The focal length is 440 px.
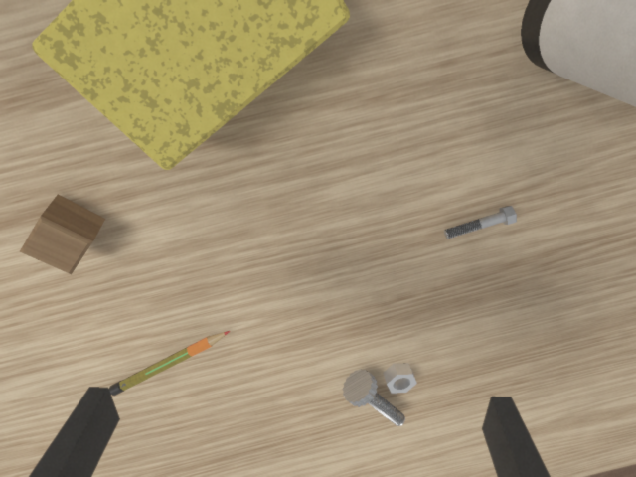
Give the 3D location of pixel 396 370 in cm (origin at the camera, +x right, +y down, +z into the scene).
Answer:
(5.3, 9.0, 29.9)

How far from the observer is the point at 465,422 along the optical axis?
0.36 metres

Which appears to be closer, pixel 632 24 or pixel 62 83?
pixel 632 24

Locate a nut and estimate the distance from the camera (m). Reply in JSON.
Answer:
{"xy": [398, 373], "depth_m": 0.297}

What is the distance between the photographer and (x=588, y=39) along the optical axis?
152 mm

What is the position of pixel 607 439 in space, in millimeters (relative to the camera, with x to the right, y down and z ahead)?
(268, 186, 404)

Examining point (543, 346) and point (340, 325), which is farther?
point (543, 346)

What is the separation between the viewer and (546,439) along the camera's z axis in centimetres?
38.9

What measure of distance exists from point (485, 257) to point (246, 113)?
0.16 m

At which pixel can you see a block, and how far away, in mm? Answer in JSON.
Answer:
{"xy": [63, 235], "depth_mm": 192}

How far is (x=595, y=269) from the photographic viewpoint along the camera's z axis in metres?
0.28

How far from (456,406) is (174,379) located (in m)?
0.21

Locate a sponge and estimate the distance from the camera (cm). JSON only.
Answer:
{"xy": [181, 61], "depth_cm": 14.3}

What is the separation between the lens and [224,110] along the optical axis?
0.505 feet

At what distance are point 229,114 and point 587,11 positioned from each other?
0.13m

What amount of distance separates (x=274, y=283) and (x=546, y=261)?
16.8cm

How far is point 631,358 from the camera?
1.108 ft

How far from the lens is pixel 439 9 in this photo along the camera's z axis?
0.599ft

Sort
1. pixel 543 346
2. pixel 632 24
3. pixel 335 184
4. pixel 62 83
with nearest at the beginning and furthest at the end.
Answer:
pixel 632 24 < pixel 62 83 < pixel 335 184 < pixel 543 346

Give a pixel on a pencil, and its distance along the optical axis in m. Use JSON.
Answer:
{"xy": [166, 363], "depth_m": 0.267}

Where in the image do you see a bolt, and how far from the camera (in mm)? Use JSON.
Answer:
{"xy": [484, 222], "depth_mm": 238}

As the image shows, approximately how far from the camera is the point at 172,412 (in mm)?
303
